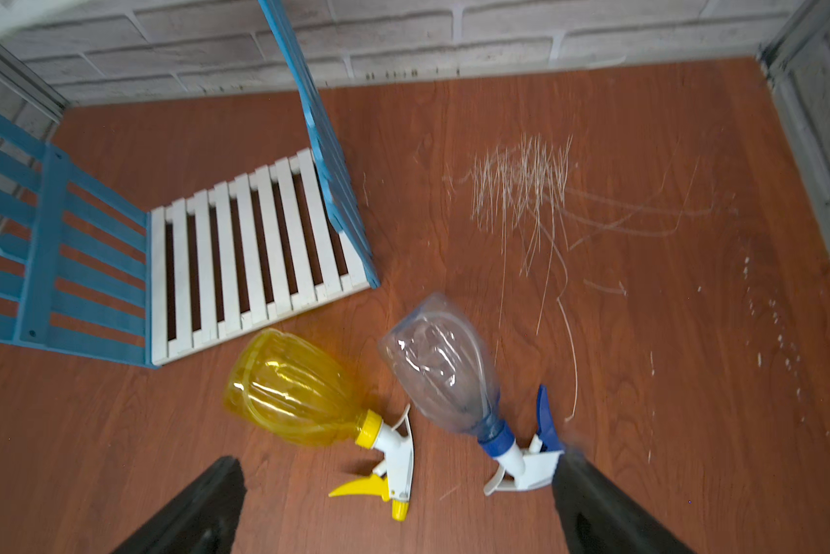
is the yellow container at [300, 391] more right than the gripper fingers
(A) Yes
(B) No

(B) No

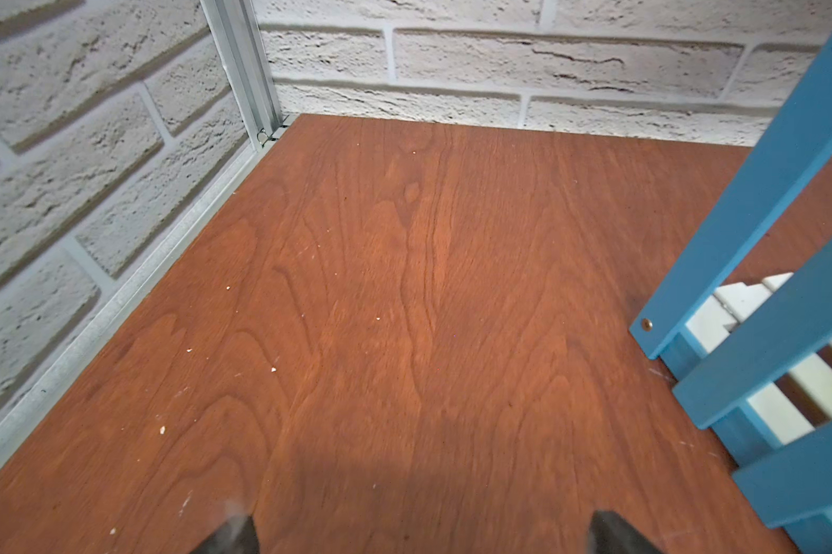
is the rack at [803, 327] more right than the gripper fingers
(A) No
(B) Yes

(B) Yes

